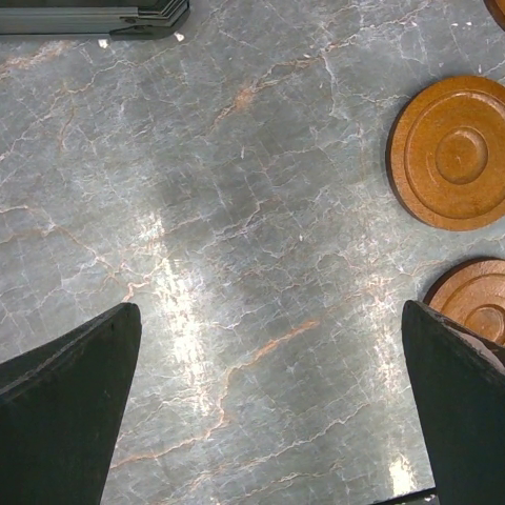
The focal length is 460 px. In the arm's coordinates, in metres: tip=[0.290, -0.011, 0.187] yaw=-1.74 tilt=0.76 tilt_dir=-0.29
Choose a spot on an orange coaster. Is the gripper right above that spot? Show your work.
Orange coaster: at (461, 144)
Where the gripper would land: (243, 248)
Gap right in the image ~ 0.158 m
Gap up in the image ~ 0.073 m
Image right, in the arm's axes = (cos(yaw), sin(yaw)) = (cos(-1.74), sin(-1.74)) = (-0.168, -0.986)
Image up, in the arm's axes = (-sin(yaw), cos(yaw)) = (0.986, -0.168)
Move = gap right * image right + gap up * image up = 0.158 * (-0.168, -0.986) + 0.073 * (0.986, -0.168) = (0.045, -0.168) m
New position = tip + move = (0.290, -0.011) + (0.045, -0.168) = (0.335, -0.179) m
Distance to move = sqrt(0.045**2 + (-0.168)**2) = 0.174 m
Lined up (within 0.02 m)? 0.174 >= 0.02, so no
